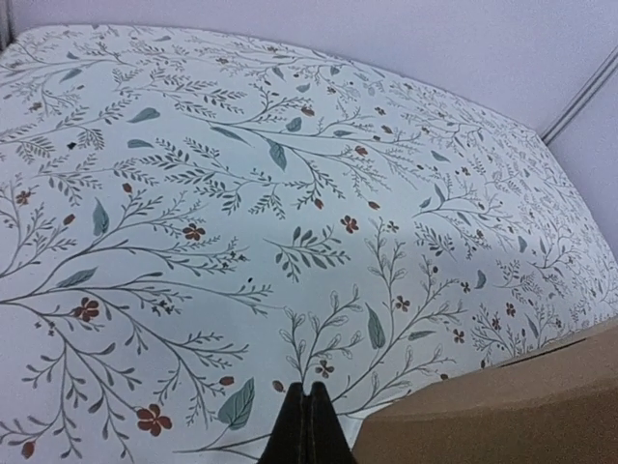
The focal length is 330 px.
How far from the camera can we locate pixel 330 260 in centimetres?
24.9

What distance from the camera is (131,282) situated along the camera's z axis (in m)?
0.18

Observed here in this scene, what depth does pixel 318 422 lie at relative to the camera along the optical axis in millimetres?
71

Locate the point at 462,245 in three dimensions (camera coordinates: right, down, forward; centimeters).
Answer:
(16.3, 1.9, 31.8)

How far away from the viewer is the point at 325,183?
0.968 ft

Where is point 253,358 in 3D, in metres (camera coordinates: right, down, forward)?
(-0.032, 0.079, 0.187)

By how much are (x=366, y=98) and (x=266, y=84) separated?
0.473 ft

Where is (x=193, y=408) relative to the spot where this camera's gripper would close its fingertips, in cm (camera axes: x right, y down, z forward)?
(-6.3, 4.9, 6.5)

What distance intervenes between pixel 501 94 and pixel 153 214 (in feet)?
2.36

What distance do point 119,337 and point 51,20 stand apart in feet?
1.48

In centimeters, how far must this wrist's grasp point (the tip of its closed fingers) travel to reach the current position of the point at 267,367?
10.3

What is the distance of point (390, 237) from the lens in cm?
28.5

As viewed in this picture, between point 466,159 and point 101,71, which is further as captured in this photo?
point 466,159

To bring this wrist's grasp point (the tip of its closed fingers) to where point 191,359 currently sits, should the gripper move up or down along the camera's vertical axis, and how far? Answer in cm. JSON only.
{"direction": "down", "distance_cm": 2.4}

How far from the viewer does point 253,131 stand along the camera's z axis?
0.989 ft

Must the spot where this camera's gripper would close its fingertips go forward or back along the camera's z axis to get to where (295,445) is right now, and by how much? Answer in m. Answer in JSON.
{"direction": "back", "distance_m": 0.029}

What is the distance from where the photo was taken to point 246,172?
269 millimetres

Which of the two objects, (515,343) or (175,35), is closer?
(515,343)

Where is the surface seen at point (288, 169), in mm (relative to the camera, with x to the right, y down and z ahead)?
(-16, -51, 288)

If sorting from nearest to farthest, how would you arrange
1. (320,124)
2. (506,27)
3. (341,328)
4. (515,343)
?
(341,328)
(515,343)
(320,124)
(506,27)

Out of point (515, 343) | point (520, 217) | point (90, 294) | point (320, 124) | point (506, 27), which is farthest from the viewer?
point (506, 27)

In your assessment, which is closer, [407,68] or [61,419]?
[61,419]

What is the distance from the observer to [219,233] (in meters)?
0.23

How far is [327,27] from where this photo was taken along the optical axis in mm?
433

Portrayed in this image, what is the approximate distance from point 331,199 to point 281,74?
19.8 centimetres

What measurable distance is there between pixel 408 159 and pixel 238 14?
30.7cm

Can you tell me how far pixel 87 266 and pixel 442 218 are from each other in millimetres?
324
